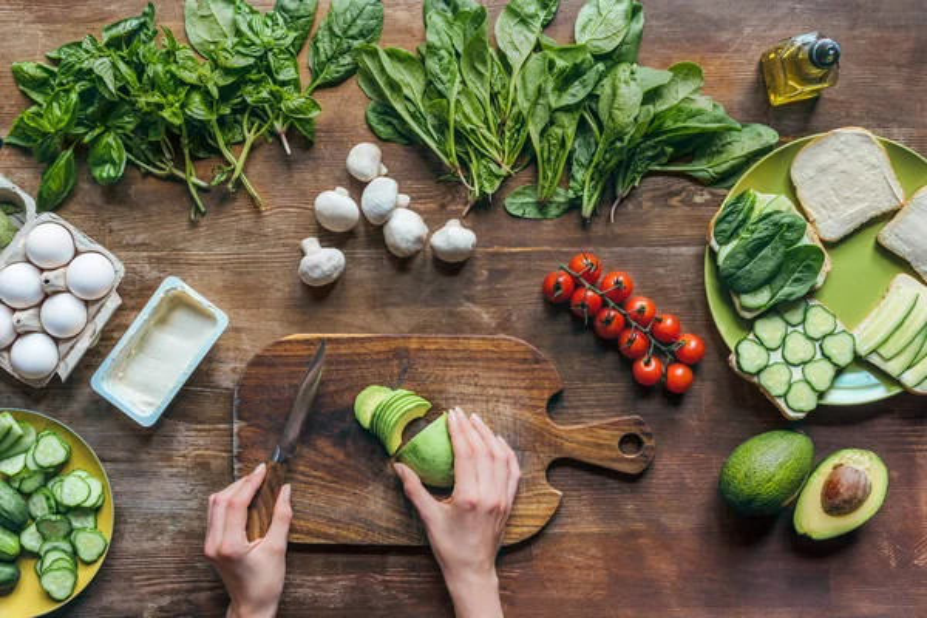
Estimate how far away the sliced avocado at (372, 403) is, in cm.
213.5
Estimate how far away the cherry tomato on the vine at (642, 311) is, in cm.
218.2
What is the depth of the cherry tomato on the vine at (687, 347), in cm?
219.7
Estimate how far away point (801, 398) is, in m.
2.156
